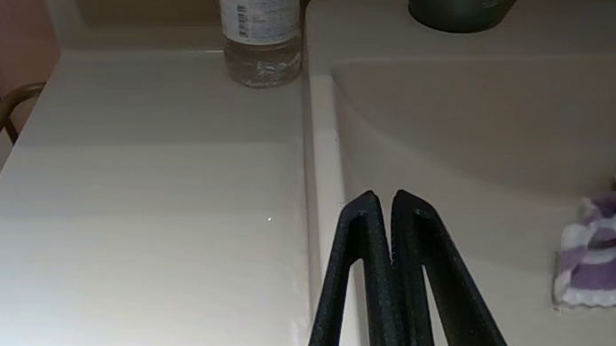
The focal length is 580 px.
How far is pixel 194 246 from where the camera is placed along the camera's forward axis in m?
0.371

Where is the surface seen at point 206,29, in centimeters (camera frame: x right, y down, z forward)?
(-9.2, -12.9, 54.8)

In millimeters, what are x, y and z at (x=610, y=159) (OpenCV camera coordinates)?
(250, -11, 466)

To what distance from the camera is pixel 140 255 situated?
365 millimetres

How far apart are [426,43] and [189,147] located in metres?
0.198

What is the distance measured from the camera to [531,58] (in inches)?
17.16

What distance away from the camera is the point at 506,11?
18.61 inches

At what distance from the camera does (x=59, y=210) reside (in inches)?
15.65

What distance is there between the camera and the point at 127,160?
0.439 meters

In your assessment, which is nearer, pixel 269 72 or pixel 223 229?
pixel 223 229

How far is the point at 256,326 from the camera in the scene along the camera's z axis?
32.1 centimetres

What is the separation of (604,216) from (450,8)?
203 millimetres

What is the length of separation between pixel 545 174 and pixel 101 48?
1.357 ft

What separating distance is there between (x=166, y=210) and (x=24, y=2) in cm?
27.9

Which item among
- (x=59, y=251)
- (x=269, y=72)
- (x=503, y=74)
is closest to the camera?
(x=59, y=251)

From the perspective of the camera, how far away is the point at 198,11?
1.760 ft

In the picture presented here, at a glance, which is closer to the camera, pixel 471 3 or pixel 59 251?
pixel 59 251

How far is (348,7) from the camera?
1.641 ft

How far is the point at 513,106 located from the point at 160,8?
31.7 cm

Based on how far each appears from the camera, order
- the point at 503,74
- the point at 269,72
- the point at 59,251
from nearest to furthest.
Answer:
the point at 59,251, the point at 503,74, the point at 269,72

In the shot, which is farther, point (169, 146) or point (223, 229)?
point (169, 146)

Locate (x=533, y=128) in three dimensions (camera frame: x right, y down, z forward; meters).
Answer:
(0.180, -0.035, 0.458)

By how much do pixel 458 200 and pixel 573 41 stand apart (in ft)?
0.497
